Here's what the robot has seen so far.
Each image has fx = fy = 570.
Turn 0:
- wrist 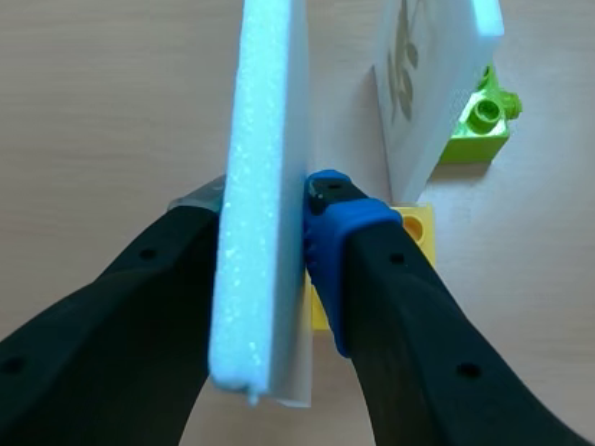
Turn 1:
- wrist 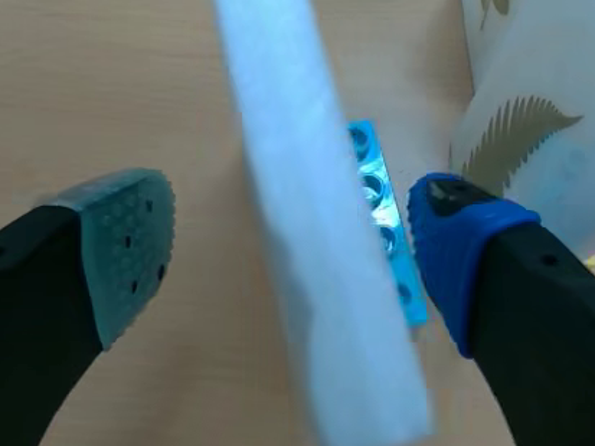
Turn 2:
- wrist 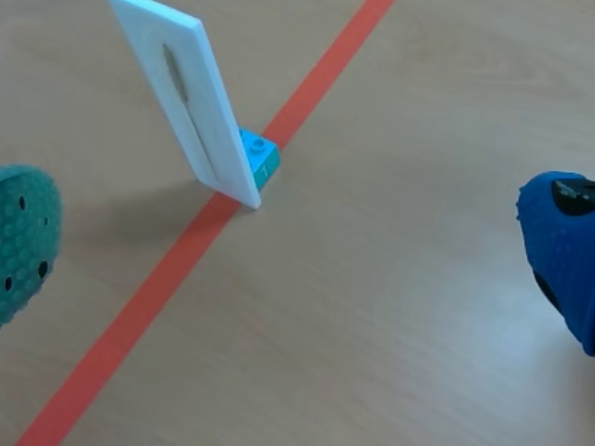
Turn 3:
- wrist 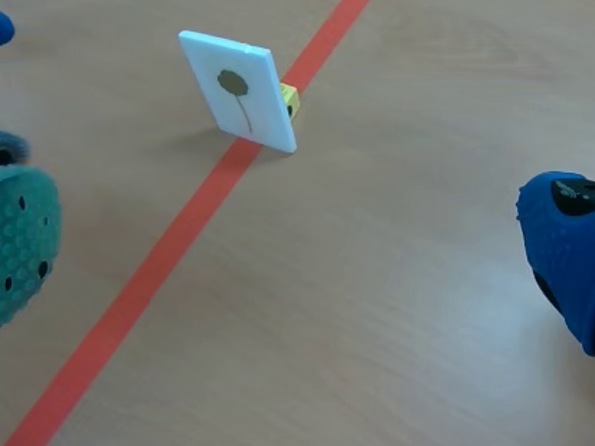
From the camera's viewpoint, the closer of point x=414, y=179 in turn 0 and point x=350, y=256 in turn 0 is point x=350, y=256 in turn 0.
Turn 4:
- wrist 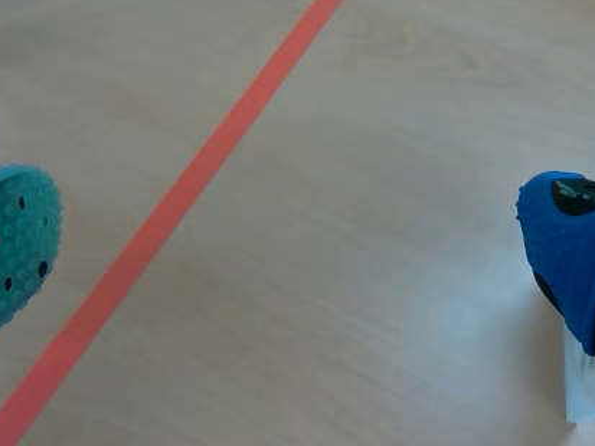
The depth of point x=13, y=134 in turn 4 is 41.6cm.
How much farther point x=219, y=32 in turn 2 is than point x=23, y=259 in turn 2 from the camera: 33.2cm.
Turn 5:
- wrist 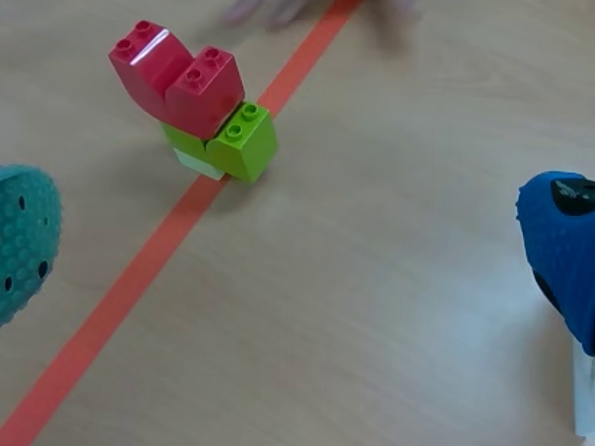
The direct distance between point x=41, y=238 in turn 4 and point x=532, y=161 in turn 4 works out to 32.0cm.
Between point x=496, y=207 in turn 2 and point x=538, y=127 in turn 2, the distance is 6.9cm.
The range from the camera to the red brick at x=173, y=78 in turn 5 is 30.9cm.
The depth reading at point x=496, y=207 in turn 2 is 33.6cm.
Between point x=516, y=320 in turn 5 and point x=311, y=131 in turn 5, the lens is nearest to point x=516, y=320 in turn 5.
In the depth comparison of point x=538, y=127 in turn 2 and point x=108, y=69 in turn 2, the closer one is point x=538, y=127 in turn 2.
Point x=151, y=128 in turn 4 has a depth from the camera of 40.3cm.
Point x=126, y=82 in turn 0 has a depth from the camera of 21.9cm.
